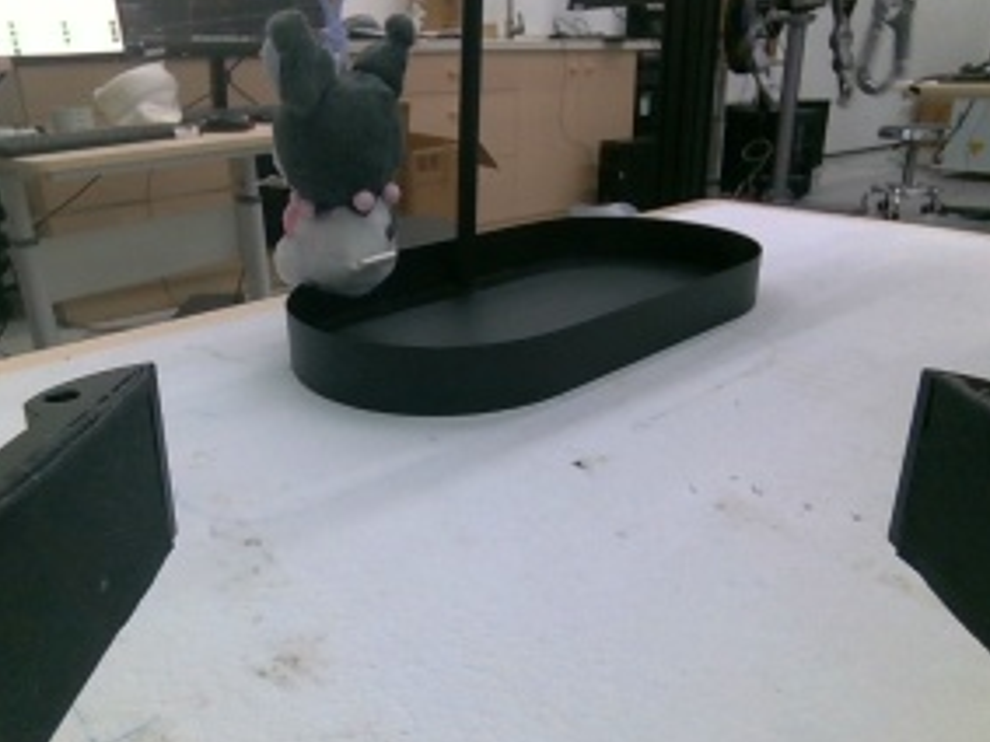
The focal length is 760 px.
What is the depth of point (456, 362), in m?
0.30
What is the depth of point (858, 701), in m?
0.17
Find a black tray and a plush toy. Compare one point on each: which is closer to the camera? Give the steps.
Black tray: at (512, 313), depth ≈ 42.9 cm
Plush toy: at (337, 124), depth ≈ 33.3 cm
Compare the depths: 33.3 < 42.9
Closer to the camera: plush toy
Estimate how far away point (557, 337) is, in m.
0.32
